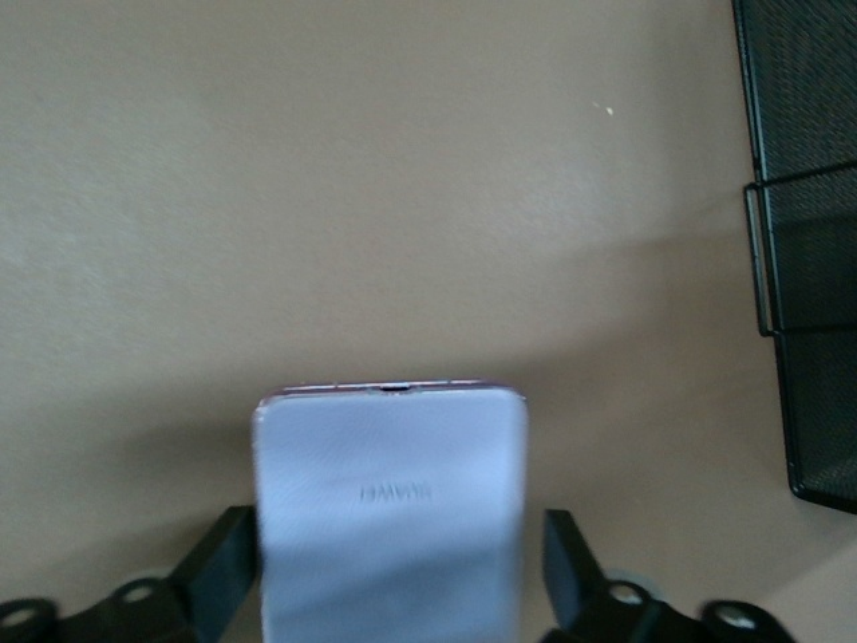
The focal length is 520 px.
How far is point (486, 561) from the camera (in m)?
0.145
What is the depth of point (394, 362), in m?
0.207
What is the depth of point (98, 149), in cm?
16.7
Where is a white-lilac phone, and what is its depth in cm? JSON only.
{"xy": [387, 497], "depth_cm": 13.9}
